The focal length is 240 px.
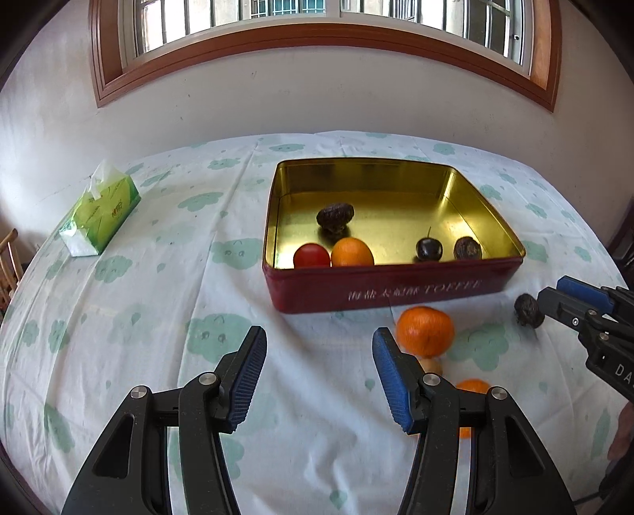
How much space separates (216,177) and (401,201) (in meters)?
0.288

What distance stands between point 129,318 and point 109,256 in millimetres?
127

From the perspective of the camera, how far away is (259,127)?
1.875 ft

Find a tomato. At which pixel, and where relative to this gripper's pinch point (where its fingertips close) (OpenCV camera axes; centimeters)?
(311, 256), offset (-0.5, -4.5, 6.7)

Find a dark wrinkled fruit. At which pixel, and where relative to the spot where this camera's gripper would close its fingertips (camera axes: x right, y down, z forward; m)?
(335, 216), offset (0.017, -0.085, 0.103)

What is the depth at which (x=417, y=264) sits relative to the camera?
0.518 feet

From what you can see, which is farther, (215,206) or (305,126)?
(305,126)

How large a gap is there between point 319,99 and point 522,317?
2.058 feet

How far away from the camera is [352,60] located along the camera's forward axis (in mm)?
438

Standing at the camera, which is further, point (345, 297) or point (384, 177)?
point (384, 177)

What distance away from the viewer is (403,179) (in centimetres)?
29.6

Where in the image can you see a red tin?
(392, 293)

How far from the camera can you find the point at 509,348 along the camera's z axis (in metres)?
0.158

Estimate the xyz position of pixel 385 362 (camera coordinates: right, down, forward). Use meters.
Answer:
(0.029, 0.041, 0.097)

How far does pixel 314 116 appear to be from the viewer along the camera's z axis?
0.555m

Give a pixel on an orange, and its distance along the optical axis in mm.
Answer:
[352,252], 192 mm

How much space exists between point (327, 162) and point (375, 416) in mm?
266

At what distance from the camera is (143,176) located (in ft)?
1.298

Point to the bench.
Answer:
[159,317]

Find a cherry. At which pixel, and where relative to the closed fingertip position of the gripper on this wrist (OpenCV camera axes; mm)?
(429, 250), offset (104, -52, 80)

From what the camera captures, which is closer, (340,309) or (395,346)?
(395,346)

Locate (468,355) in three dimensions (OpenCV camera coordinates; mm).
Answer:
(120, 70, 159)

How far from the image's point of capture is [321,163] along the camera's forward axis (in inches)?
10.88
